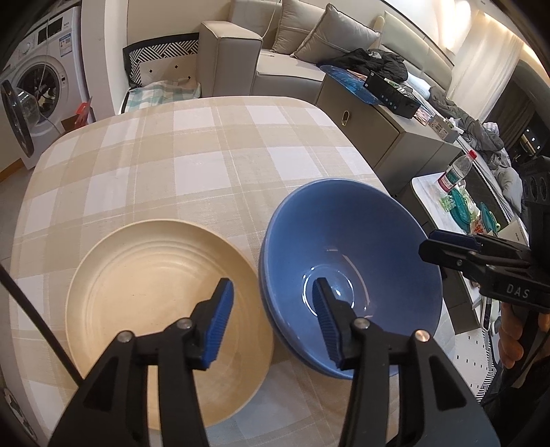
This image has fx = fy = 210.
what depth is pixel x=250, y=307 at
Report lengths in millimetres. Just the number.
190

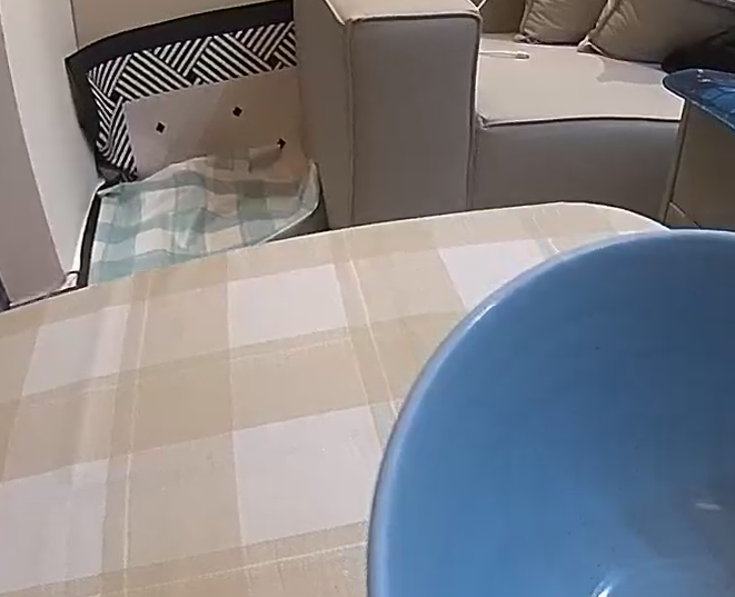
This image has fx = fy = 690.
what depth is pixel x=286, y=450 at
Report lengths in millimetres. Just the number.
349

